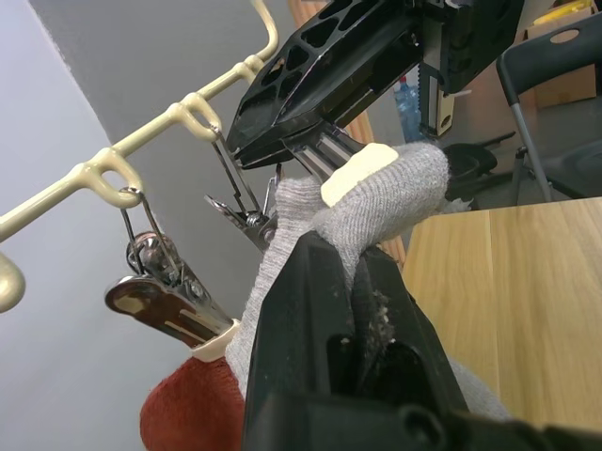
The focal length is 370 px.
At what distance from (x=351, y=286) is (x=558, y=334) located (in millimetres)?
329

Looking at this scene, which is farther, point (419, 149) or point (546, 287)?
point (546, 287)

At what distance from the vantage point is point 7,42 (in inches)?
24.00

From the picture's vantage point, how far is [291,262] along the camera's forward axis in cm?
7.7

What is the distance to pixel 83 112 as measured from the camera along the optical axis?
2.339 ft

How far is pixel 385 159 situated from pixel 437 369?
5.4 centimetres

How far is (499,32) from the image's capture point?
4.82 inches

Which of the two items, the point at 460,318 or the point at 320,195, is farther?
the point at 460,318

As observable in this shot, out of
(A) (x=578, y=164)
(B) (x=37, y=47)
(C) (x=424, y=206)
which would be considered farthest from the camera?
(A) (x=578, y=164)

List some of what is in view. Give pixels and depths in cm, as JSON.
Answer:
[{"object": "grey sock", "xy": [395, 178], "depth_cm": 8.7}]

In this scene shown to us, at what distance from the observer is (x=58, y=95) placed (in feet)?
2.220

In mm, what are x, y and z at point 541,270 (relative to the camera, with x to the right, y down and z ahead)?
(250, 46, 383)

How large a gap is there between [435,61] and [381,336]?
10.6cm

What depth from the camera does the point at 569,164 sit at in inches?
38.63

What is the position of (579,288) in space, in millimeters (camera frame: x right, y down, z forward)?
(259, 59, 341)

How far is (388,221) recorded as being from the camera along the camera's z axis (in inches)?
3.34

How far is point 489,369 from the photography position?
1.062 feet

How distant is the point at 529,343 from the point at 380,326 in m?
0.330
